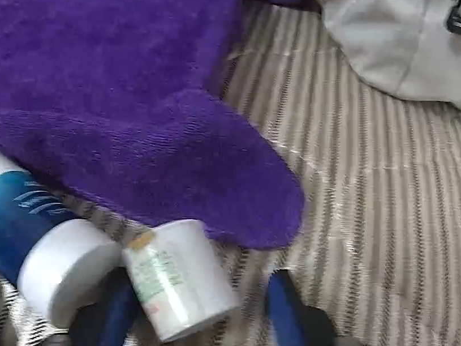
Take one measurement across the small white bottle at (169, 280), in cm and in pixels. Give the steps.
Real size ~ 2.8 cm
Opposite edges: (137, 296), (220, 257)
Size in pixels = sqrt((220 - 137)**2 + (296 - 257)**2) = 92 px
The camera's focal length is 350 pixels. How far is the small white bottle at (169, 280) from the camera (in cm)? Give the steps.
Depth = focal length * real size / size in pixels = 350 * 2.8 / 92 = 10.7 cm
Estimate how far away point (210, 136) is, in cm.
11.6
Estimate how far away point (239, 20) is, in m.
0.196
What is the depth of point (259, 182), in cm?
12.8
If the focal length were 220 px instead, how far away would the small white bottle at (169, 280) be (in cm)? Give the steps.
Depth = focal length * real size / size in pixels = 220 * 2.8 / 92 = 6.7 cm
